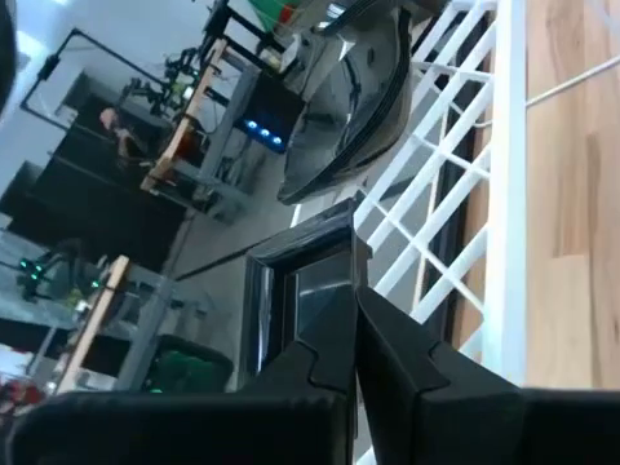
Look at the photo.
- Could you check if the square mini plate at (304, 291) is closer to the camera than 0.3 meters?
= Yep.
- Depth of the spot at (171, 371) from the viewer, in m? Just the number.
= 2.54
- From this vantage point, how far off is the spot at (576, 326), in m? Just the number.
= 0.24
- How far into the scene is the spot at (209, 134), counting from the camera, in m? Just the number.
= 3.47
- Of the spot at (401, 115) and the spot at (144, 204), is the latter farther from the camera?
= Yep.
- So how far away from us is the spot at (107, 45) in this picture, in m? Just the number.
= 3.51
- From this vantage point, how far off is the spot at (215, 38), in m? Just the number.
= 3.66
